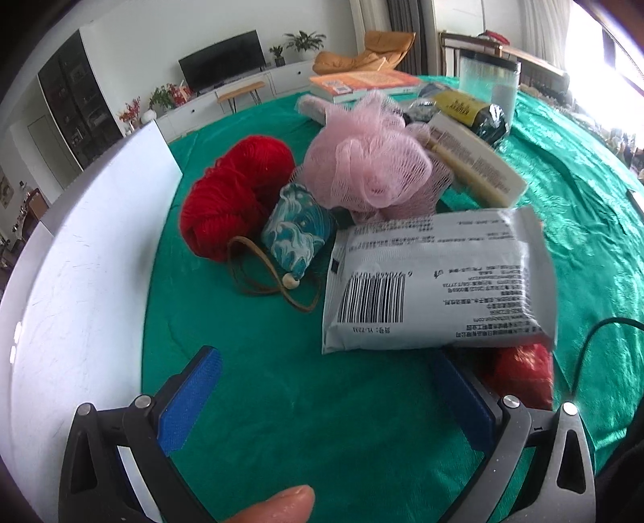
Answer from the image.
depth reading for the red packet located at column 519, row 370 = 0.078 m
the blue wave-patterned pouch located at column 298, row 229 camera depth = 0.140 m
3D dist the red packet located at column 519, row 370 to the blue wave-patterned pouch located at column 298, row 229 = 0.137 m
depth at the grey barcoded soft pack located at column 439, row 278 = 0.096 m
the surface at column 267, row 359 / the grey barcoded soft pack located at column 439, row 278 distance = 0.097 m
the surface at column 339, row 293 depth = 0.123 m
